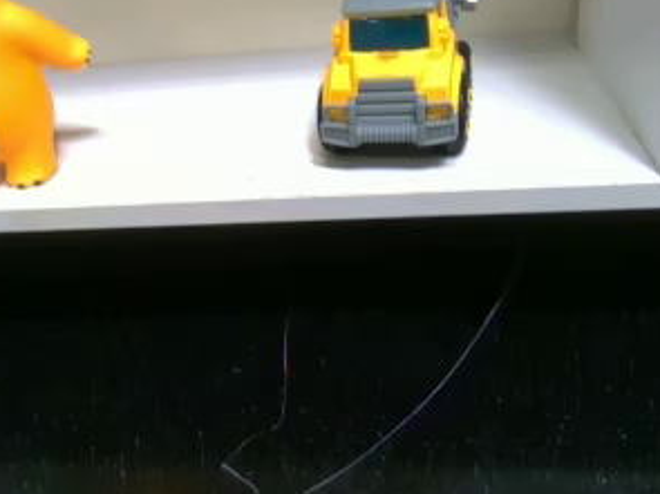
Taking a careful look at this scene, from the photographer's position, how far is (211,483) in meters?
0.294

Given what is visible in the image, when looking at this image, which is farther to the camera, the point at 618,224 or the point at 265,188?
the point at 618,224

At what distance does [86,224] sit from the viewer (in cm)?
31.5

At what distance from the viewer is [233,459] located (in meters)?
0.306

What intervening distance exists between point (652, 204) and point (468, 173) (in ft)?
0.232

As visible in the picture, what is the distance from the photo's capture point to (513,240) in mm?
441

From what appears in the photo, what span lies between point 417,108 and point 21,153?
0.176m

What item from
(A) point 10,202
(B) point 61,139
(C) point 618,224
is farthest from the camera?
(C) point 618,224

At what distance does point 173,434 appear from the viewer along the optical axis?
0.321m

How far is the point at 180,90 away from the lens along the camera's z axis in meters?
0.421

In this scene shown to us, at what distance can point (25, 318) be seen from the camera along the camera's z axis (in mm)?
407

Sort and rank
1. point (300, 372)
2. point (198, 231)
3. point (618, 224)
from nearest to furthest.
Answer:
point (300, 372), point (618, 224), point (198, 231)

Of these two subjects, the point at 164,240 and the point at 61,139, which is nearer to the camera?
the point at 61,139

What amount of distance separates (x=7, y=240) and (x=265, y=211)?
271mm

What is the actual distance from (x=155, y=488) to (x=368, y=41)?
203 mm

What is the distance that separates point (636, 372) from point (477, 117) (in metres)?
0.138

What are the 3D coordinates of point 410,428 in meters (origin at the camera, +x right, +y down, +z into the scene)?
(0.035, 0.079, 0.316)

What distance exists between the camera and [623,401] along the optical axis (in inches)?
12.65

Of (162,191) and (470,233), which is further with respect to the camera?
(470,233)

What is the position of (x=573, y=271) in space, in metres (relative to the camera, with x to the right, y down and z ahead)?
(0.134, 0.014, 0.409)

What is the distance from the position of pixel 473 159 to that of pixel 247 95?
147 mm

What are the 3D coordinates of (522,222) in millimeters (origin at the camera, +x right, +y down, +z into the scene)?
(118, -15, 457)

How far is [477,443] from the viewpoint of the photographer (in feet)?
1.003
